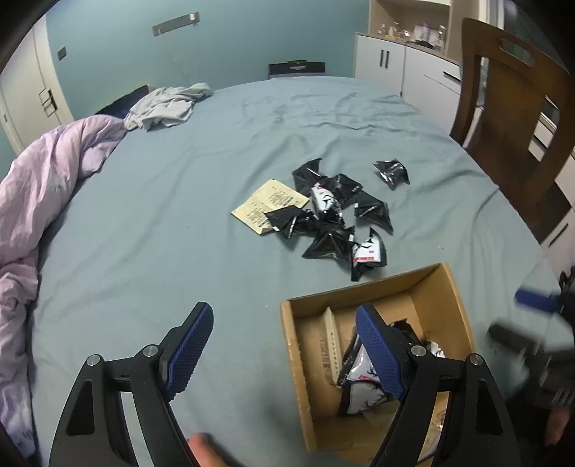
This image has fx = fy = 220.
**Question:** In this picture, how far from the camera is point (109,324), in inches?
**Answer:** 9.0 inches

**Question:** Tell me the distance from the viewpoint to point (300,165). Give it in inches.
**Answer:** 15.0 inches

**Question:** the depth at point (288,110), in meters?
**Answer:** 0.530 meters

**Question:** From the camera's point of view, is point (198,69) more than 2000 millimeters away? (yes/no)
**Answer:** no

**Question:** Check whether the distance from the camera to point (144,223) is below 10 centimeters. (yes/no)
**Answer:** no

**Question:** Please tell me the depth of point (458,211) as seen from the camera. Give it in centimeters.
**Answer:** 31.4 centimeters

